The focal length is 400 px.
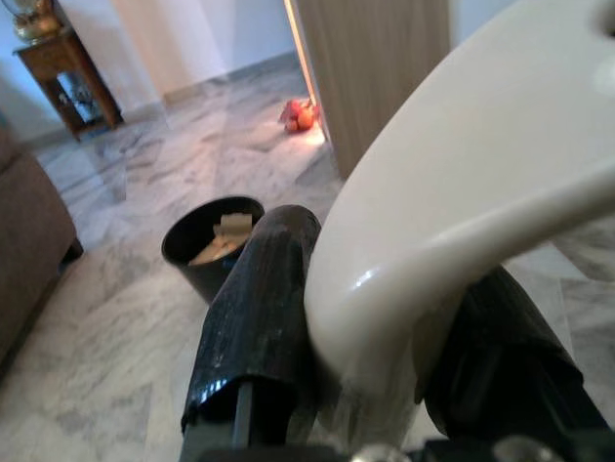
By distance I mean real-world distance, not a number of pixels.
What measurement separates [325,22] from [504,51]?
1.220 meters

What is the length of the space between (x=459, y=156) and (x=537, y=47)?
1.9cm

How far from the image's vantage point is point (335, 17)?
113.2 cm

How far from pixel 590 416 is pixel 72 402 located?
125.8 centimetres

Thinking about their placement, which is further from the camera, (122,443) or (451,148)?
(122,443)

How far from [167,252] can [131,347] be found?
14.08 inches

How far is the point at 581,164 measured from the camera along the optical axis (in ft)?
0.168

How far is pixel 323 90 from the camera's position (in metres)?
1.278

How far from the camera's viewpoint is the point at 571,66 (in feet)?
0.183

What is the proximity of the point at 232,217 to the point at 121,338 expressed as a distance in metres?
0.504

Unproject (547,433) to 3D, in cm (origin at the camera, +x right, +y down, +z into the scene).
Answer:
(4.3, 3.6, 7.2)

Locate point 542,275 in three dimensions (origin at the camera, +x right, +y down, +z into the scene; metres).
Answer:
(0.559, 0.107, 0.948)

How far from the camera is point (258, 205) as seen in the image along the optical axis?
3.439ft

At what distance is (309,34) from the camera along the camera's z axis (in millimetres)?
1161

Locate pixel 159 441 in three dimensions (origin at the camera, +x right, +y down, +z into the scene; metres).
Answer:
(-0.331, 0.470, 0.896)

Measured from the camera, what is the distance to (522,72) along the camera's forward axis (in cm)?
6.0

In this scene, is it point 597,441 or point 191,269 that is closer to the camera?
point 597,441

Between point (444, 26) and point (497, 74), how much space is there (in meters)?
1.301

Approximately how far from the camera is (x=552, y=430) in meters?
0.072

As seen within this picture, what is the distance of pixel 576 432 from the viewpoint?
0.225 ft

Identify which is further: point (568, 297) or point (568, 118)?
point (568, 297)
